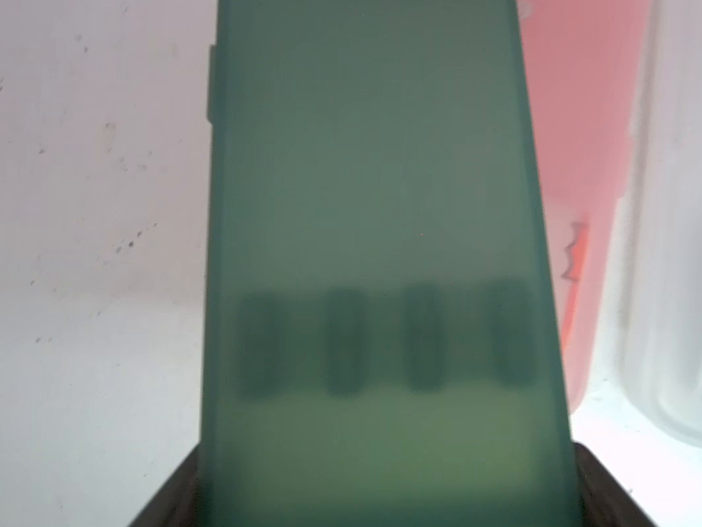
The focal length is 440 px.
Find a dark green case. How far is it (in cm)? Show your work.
Location: (399, 334)
Opposite edges: (210, 223), (542, 223)
Apparent span = 542 - 210 = 332 px
Actual span ≈ 7.0 cm
Distance from the camera = focal length × actual span / apparent span = 440 × 7.0 / 332 = 9.3 cm
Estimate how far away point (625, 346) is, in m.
0.20
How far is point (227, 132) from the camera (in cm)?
9.9
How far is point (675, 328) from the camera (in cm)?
19.4
